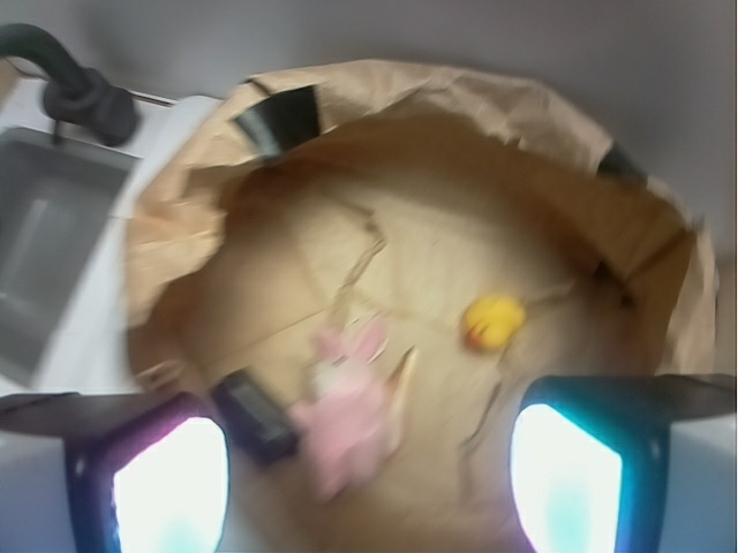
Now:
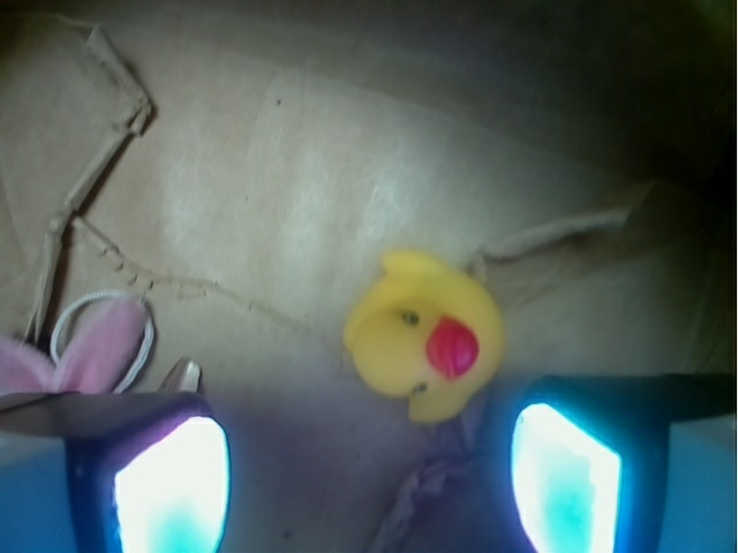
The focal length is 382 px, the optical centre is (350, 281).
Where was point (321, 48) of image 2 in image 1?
[451, 221]
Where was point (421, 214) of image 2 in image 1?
[493, 287]
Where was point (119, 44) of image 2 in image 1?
[364, 211]
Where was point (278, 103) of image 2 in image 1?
[435, 242]
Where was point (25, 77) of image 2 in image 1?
[316, 219]
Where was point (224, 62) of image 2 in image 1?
[412, 224]
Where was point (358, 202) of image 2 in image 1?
[469, 282]
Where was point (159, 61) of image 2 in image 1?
[384, 221]
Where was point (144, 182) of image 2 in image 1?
[381, 271]
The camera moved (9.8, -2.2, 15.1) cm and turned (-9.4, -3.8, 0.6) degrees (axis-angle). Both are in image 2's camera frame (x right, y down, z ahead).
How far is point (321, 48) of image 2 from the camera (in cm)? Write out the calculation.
In image 1: (451, 221)
Lens distortion: small
With the camera's turn undone = (451, 221) rotated by (9.4, 3.8, -0.6) degrees = (482, 151)
Shift in x = 482 − 321 = 161 px
Pixels from centre = 482 − 350 = 132 px
Depth = (focal length × move right − pixels from centre × move ahead) ÷ shift = (382 × 9.8 − 132 × 15.1) ÷ 161 = (3743.6 − 1993.2) ÷ 161 = 1750.4 ÷ 161 = 10.9 cm
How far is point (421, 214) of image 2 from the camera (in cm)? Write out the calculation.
In image 1: (493, 287)
Lens distortion: small
With the camera's turn undone = (493, 287) rotated by (9.4, 3.8, -0.6) degrees = (524, 221)
Shift in x = 524 − 421 = 103 px
Pixels from centre = 524 − 350 = 174 px
Depth = (focal length × move right − pixels from centre × move ahead) ÷ shift = (382 × 9.8 − 174 × 15.1) ÷ 103 = (3743.6 − 2627.4) ÷ 103 = 1116.2 ÷ 103 = 10.8 cm
